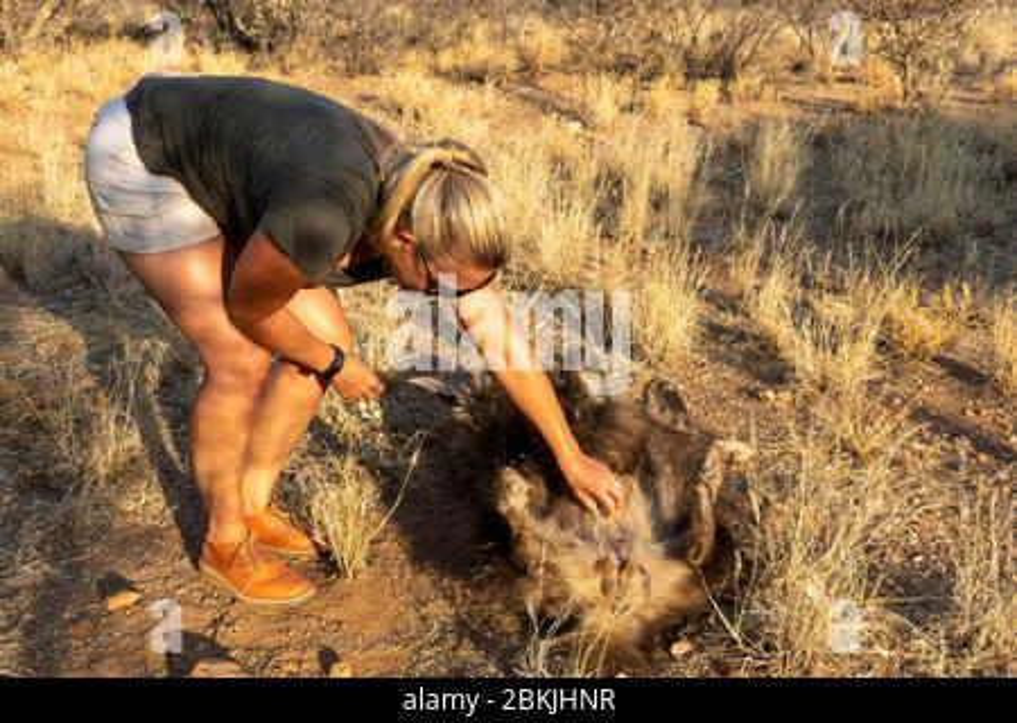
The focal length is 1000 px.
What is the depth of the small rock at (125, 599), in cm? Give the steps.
Edges: (105, 604), (141, 595)
True size ≈ 10.6 cm
Size in pixels = √((141 - 105)² + (604 - 595)²) = 37 px
Distance from the camera = focal length × true size / size in pixels = 1000 × 10.6 / 37 = 286.5 cm
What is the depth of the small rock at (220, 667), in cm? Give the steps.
Edges: (189, 673), (249, 673)
True size ≈ 15.2 cm
Size in pixels = 249 - 189 = 60 px
Distance from the camera = focal length × true size / size in pixels = 1000 × 15.2 / 60 = 253.3 cm
